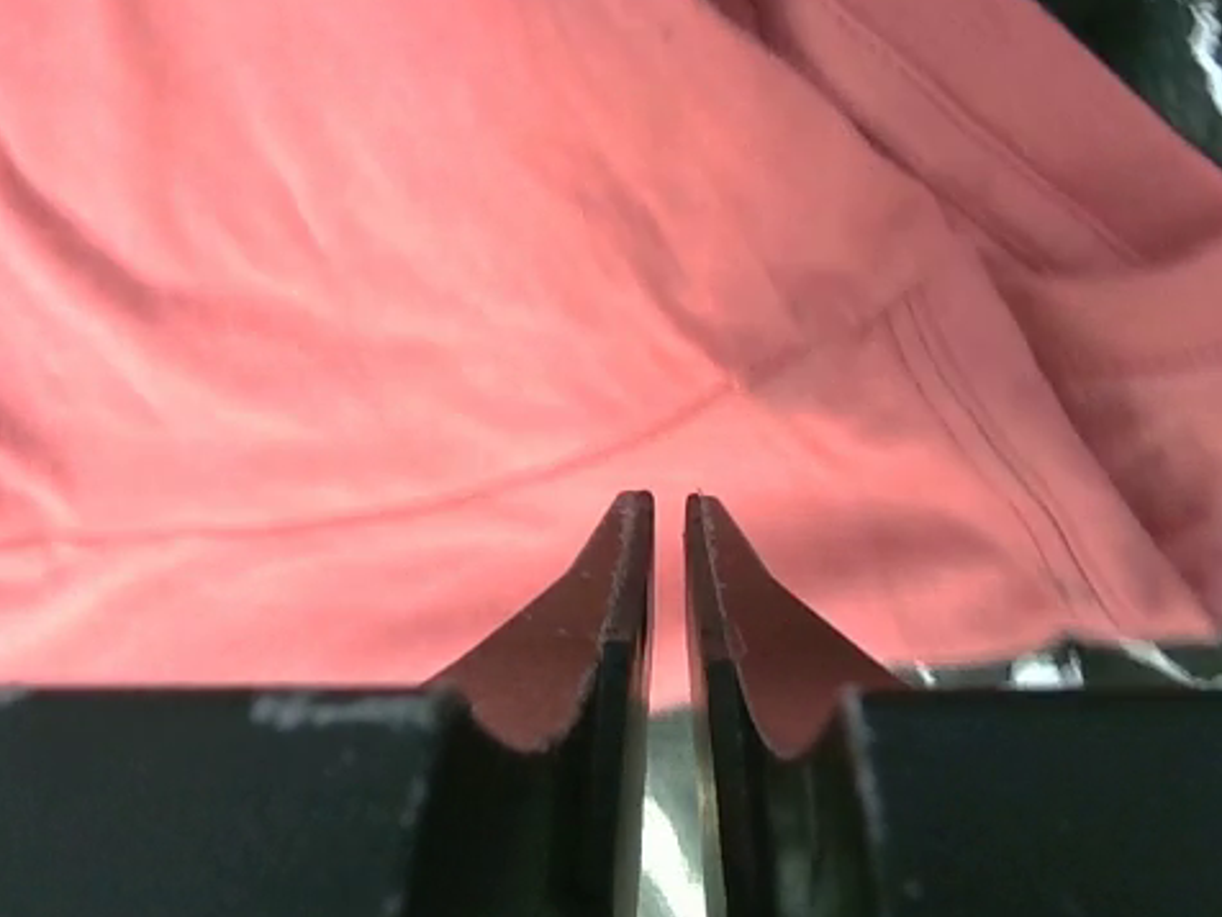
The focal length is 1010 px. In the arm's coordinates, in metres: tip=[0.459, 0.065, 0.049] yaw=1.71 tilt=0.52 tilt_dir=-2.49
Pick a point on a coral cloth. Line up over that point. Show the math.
Coral cloth: at (335, 204)
Spot straight below the gripper: (711, 431)
Offset right in the picture ≈ -0.068 m
Offset up in the picture ≈ 0.036 m
Picture right, in the arm's axes = (cos(yaw), sin(yaw)) = (cos(1.71), sin(1.71)) = (-0.139, 0.990)
Picture up, in the arm's axes = (-sin(yaw), cos(yaw)) = (-0.990, -0.139)
Move = offset right * picture right + offset up * picture up = -0.068 * (-0.139, 0.990) + 0.036 * (-0.990, -0.139) = (-0.026, -0.072) m
Goal = tip + move = (0.459, 0.065) + (-0.026, -0.072) = (0.433, -0.007) m
Distance to move = sqrt((-0.026)^2 + (-0.072)^2) = 0.077 m
Already lined up (within 0.02 m)? 0.077 >= 0.02, so no
